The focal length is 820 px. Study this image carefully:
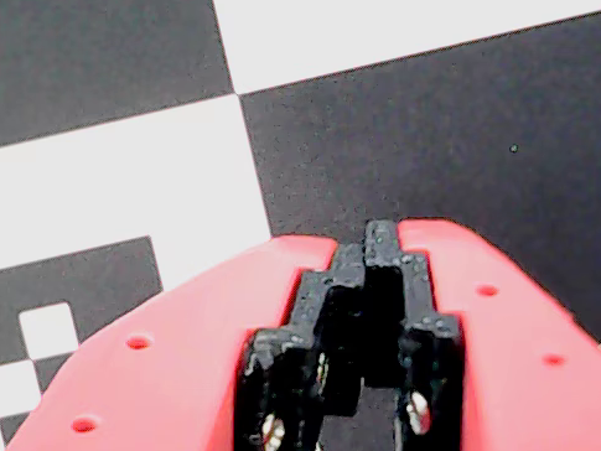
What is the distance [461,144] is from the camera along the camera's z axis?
180mm

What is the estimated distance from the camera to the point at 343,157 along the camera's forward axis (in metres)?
0.183

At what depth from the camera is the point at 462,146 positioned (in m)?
0.180

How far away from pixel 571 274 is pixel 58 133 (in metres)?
0.123

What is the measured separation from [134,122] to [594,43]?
106mm

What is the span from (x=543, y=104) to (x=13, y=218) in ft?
0.415

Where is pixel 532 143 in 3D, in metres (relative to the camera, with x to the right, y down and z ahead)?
(0.052, -0.018, 0.178)

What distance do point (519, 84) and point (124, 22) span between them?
0.301ft

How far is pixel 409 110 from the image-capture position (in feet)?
0.594

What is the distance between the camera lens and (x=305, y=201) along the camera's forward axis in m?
0.185

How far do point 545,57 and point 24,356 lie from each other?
141mm

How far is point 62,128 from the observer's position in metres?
0.192

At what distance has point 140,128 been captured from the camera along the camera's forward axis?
7.48 inches

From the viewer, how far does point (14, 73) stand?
193 mm

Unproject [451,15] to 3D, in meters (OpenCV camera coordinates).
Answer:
(0.034, -0.047, 0.180)

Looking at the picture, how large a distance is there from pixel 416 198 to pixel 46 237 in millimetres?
88

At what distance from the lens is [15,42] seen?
192 millimetres

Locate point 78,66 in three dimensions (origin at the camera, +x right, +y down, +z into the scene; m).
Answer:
(-0.052, -0.037, 0.191)
